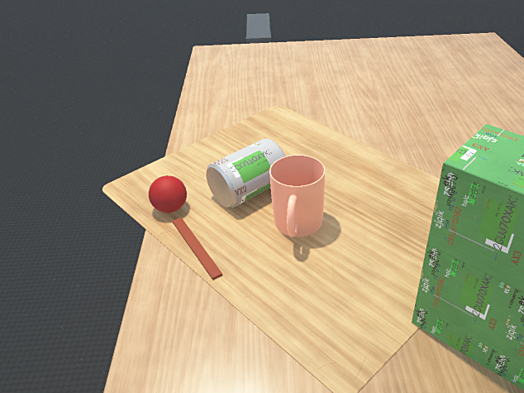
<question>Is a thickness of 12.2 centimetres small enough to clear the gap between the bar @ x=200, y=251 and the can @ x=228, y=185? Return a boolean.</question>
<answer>False</answer>
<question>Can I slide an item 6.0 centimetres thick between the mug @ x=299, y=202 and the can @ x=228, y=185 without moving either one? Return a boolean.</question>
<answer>False</answer>
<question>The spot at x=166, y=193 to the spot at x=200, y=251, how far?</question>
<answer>10.5 centimetres</answer>
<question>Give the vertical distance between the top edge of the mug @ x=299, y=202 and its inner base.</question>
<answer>8.9 centimetres</answer>
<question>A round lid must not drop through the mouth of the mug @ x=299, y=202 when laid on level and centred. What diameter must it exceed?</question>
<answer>7.3 centimetres</answer>
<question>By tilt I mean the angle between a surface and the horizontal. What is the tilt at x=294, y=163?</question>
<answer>90°</answer>
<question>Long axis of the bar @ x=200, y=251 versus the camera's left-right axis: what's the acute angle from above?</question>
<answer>60°</answer>
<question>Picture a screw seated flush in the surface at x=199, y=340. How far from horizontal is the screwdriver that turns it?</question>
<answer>90°</answer>
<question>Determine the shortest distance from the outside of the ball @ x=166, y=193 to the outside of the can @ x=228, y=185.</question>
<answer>3.4 centimetres</answer>
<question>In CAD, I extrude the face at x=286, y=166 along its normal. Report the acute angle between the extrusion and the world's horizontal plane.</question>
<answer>0°</answer>
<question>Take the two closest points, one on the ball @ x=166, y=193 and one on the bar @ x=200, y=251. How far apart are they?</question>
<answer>1.3 centimetres</answer>
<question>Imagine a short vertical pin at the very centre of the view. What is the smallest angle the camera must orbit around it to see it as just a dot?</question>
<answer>52°</answer>
